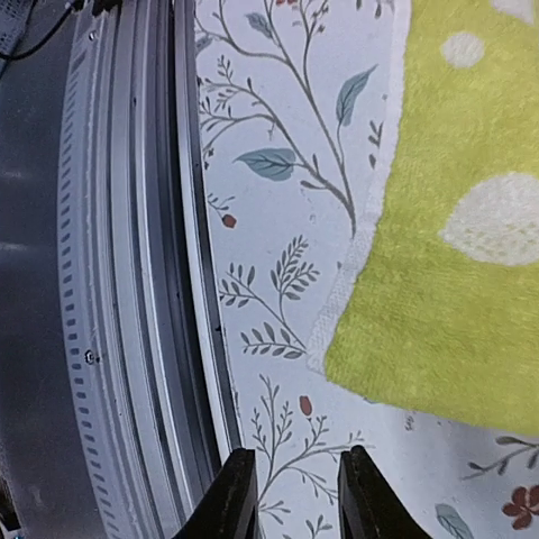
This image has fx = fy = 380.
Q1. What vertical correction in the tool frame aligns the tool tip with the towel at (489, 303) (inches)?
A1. up by 1.5

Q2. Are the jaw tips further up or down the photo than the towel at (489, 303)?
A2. Down

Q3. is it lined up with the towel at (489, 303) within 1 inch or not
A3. Nope

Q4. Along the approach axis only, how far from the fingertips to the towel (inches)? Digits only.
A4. 0.7

